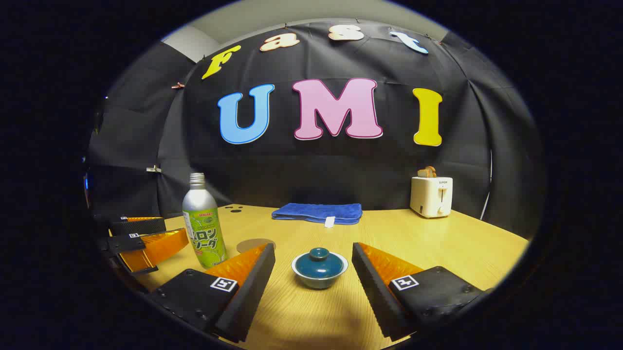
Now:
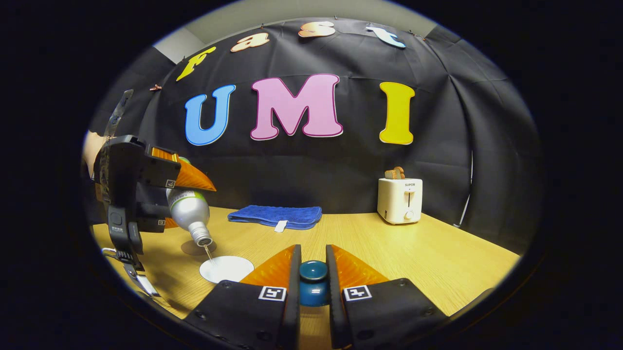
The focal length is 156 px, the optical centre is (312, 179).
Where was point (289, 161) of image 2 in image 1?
[332, 160]
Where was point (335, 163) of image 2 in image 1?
[375, 162]
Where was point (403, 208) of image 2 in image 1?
[437, 203]
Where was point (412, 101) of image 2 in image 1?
[440, 106]
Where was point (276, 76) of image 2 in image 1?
[316, 78]
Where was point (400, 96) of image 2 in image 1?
[430, 101]
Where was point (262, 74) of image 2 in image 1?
[300, 75]
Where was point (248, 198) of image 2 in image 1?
[288, 196]
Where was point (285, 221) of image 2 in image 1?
[333, 217]
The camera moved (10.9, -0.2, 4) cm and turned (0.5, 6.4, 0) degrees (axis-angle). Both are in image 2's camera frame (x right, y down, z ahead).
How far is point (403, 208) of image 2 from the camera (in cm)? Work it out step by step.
Match in image 1: (437, 203)
Lens distortion: too large to triangulate
Estimated depth ≈ 43.4 cm
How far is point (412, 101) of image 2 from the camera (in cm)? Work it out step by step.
Match in image 1: (440, 106)
Lens distortion: too large to triangulate
Estimated depth ≈ 49.1 cm
